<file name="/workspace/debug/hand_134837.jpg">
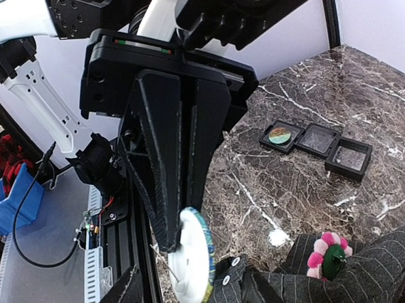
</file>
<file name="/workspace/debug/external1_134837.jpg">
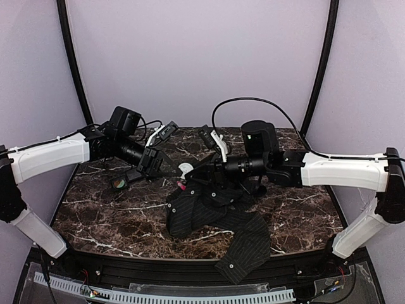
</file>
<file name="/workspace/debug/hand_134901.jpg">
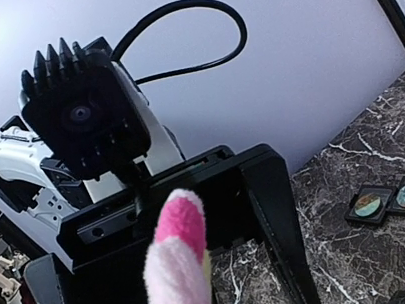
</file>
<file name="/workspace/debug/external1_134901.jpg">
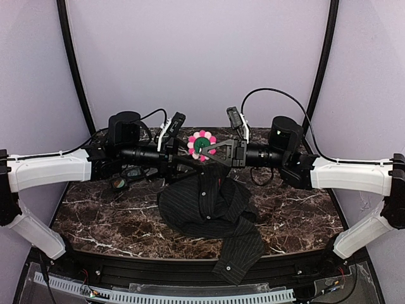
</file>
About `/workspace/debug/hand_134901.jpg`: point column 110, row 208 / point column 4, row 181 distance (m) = 0.348
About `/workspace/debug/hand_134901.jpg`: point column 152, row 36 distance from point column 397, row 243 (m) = 0.542
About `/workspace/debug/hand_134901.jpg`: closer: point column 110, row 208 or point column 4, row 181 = point column 110, row 208
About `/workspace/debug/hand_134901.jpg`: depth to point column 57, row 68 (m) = 0.108
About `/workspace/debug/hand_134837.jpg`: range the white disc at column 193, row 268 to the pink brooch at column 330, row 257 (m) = 0.185
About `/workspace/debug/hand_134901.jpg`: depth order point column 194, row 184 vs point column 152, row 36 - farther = point column 152, row 36
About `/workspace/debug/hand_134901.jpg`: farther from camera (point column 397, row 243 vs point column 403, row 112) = point column 403, row 112
